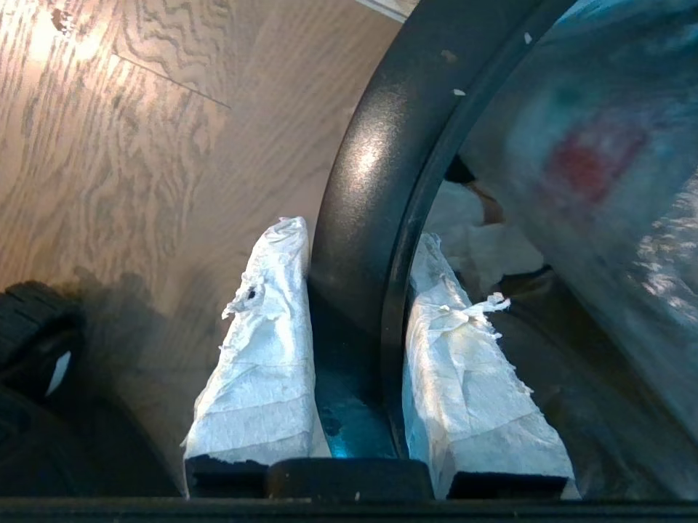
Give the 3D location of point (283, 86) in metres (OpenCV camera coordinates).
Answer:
(-0.062, -0.166, 0.441)

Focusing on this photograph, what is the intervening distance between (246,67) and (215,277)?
0.697 feet

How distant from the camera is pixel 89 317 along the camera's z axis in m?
0.516

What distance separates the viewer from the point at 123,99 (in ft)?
1.493

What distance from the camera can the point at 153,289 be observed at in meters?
0.499

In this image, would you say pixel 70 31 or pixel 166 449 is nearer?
pixel 70 31

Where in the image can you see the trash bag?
[606,203]

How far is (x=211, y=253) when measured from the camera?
0.484 m

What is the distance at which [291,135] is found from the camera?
45.0 centimetres

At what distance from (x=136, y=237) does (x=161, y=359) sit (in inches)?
5.62

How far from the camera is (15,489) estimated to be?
0.944 ft

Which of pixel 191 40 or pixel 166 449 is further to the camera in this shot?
pixel 166 449

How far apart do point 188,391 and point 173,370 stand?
0.030 m

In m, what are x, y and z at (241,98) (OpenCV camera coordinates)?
(-0.105, -0.157, 0.446)

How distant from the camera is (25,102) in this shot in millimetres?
464

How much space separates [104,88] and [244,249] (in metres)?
0.216

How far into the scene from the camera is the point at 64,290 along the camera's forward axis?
510 millimetres
